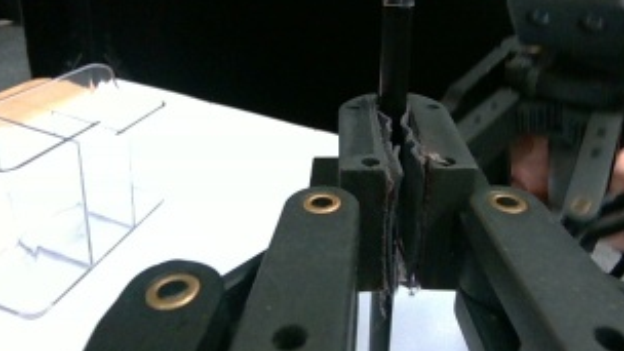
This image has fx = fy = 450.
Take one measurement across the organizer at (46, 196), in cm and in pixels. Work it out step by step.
Physical size ≈ 11.9 cm
Opposite edges: (21, 90), (88, 269)
Size in pixels = sqrt((88 - 21)^2 + (269 - 90)^2) = 191 px
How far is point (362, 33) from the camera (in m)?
1.002
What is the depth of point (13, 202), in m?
0.221
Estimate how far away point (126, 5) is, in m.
1.198
